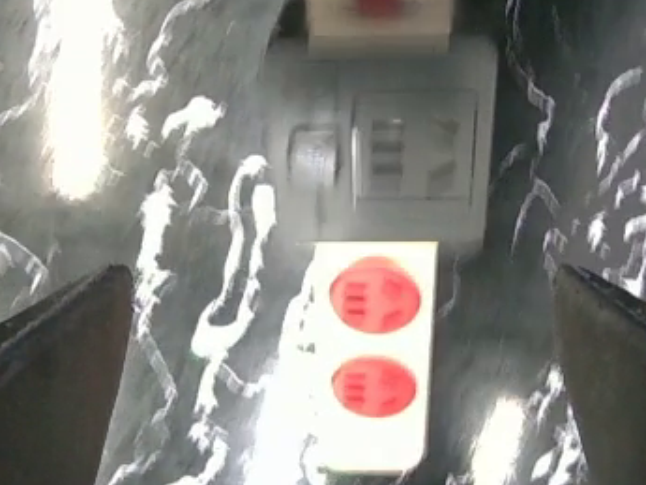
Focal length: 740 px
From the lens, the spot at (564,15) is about 254 mm away.
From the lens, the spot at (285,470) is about 384 mm away.
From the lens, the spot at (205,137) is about 290 mm away.
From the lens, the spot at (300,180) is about 195 mm away.
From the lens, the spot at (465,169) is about 190 mm away.
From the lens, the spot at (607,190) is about 288 mm away.
